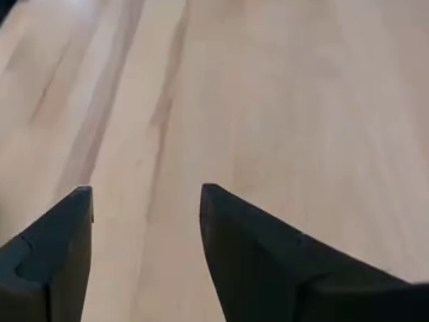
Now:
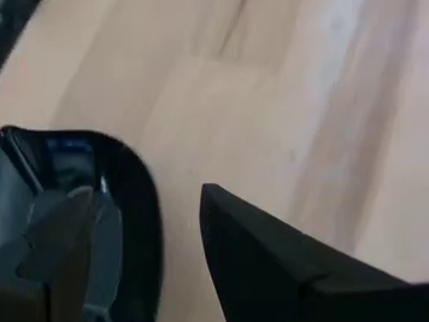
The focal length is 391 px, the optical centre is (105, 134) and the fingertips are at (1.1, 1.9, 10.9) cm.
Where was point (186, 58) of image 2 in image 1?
[13, 133]
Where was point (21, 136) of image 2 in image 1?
out of view
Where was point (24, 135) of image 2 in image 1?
out of view
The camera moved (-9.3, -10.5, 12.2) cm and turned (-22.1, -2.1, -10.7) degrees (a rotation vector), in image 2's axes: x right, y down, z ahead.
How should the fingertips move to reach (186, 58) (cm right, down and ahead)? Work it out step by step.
Same point in image 1: (13, 133)
Lens distortion: small
Corrected for the turn = (13, 133) rotated by (22.1, 2.1, 10.7) degrees = (38, -42)
Shift in x = 38 - 186 = -148 px
Pixels from centre = 38 - 105 = -67 px
Depth = (focal length × move right - pixels from centre × move ahead) / shift = (391 × (-9.3) - (-67) × 12.2) / (-148) = (-3636.3 - (-817.4)) / (-148) = -2818.9 / (-148) = 19.0 cm
Right of the camera = (x - centre x) × depth / focal length = (186 - 105) × 19.0 / 391 = 3.9 cm
Down from the camera = (y - centre y) × depth / focal length = (58 - 134) × 19.0 / 391 = -3.7 cm
From the fingertips = (right, down, depth) - fingertips = (3.9, -3.7, 19.0) - (1.1, 1.9, 10.9) = (2.8, -5.6, 8.1) cm
Between the fingers? no
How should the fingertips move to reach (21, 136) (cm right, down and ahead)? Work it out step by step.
Same point in image 1: out of view, so can't triangulate
Estimated depth ≈ 17.7 cm
Right of the camera = (x - centre x) × depth / focal length = (21 - 105) × 17.7 / 391 = -3.8 cm
Down from the camera = (y - centre y) × depth / focal length = (136 - 134) × 17.7 / 391 = 0.1 cm
From the fingertips = (right, down, depth) - fingertips = (-3.8, 0.1, 17.7) - (1.1, 1.9, 10.9) = (-4.9, -1.8, 6.8) cm
Between the fingers? no
